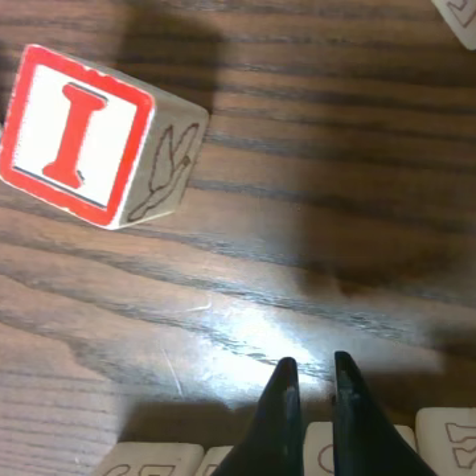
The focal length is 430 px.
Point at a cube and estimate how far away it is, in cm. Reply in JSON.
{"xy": [101, 143], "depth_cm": 8.6}
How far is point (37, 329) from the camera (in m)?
0.131
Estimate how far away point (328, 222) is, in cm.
11.3
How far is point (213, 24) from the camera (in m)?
0.108
